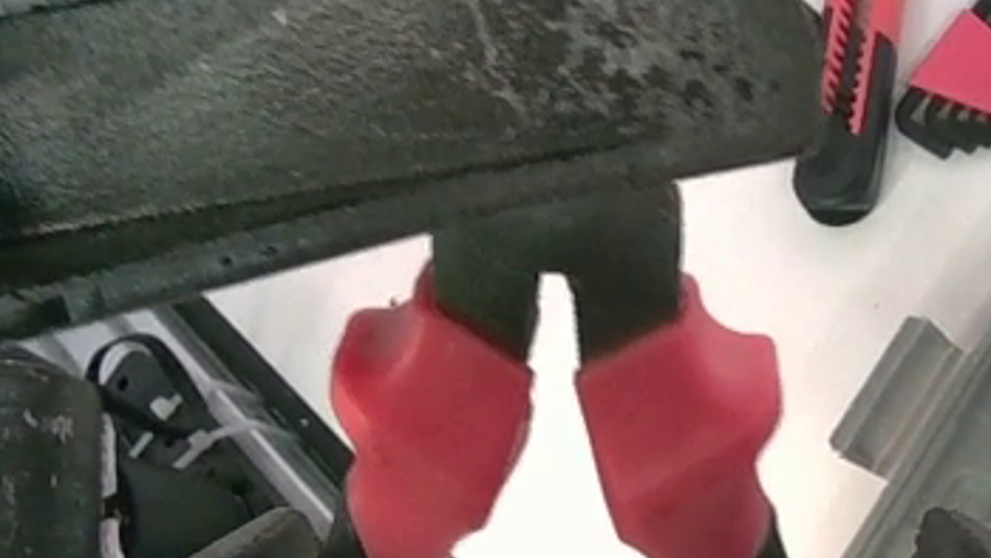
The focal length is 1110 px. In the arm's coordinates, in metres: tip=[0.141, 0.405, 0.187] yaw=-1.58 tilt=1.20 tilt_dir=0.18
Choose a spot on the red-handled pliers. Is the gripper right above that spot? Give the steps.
Red-handled pliers: at (431, 369)
Going straight down, the gripper lands at: (612, 529)
Offset right in the picture ≈ 0.003 m
Offset up in the picture ≈ 0.010 m
Picture right, in the arm's axes = (cos(yaw), sin(yaw)) = (cos(-1.58), sin(-1.58)) = (-0.009, -1.000)
Picture up, in the arm's axes = (-sin(yaw), cos(yaw)) = (1.000, -0.009)
Move = offset right · picture right + offset up · picture up = 0.003 · (-0.009, -1.000) + 0.010 · (1.000, -0.009) = (0.010, -0.003) m
Target = tip + move = (0.141, 0.405) + (0.010, -0.003) = (0.151, 0.402) m
Length of the move = √(0.010² + (-0.003)²) = 0.010 m
Lined up (within 0.02 m)? 0.010 < 0.02, so yes
